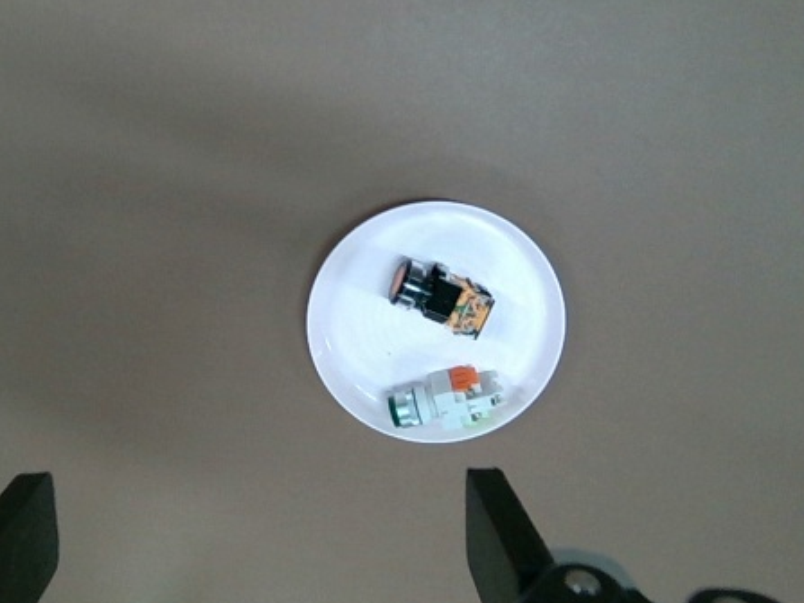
Q: Given the gripper's current pointing direction, how far ahead of the fingertips is the white plate near (357,335)? No need to be exact. Tell me briefly.
A: Still 14 inches.
Q: What side-to-side motion aligns the claw with the white plate near (357,335)? No need to be exact. Tell me briefly.
A: 2 inches to the right, roughly.
